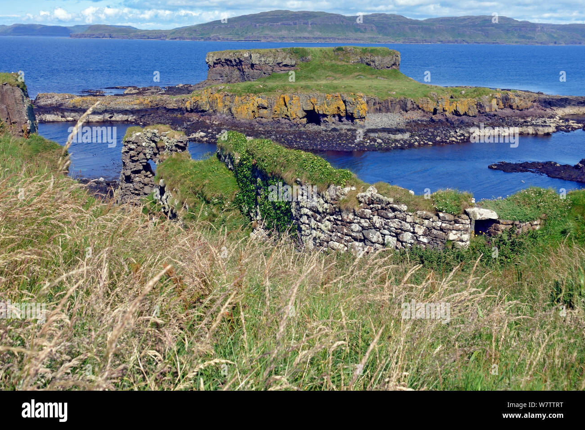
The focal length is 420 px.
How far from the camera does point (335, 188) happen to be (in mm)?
12532

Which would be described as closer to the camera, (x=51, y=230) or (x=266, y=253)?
(x=51, y=230)

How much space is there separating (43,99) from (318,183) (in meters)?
69.0

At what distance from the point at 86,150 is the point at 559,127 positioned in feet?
205

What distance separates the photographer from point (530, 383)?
9.53 ft

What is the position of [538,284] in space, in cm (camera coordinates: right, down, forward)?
(392, 111, 672)

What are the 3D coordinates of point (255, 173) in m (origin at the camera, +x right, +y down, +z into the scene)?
(-1.42, -1.58, 16.09)

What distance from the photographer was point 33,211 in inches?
146

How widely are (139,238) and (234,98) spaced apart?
60.3 m

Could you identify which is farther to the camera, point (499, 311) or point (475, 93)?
point (475, 93)

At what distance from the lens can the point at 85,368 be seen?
2.44 m

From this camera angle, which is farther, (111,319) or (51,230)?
(51,230)

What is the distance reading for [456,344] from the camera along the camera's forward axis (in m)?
3.36

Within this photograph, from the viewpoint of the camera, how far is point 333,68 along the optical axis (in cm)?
7833

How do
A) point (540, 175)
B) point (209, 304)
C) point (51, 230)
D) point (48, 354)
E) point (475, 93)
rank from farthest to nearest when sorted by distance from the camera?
point (475, 93)
point (540, 175)
point (51, 230)
point (209, 304)
point (48, 354)

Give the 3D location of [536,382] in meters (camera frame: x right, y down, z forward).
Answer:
(1.71, 1.17, 2.95)

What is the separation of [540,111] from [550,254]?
2734 inches

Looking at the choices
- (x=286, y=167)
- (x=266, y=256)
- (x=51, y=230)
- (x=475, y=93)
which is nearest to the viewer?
(x=51, y=230)

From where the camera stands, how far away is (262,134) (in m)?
53.8

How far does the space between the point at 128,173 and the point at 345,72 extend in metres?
63.3

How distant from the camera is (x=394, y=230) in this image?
11859mm

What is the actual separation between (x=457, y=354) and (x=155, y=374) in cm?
207

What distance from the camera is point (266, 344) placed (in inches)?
115
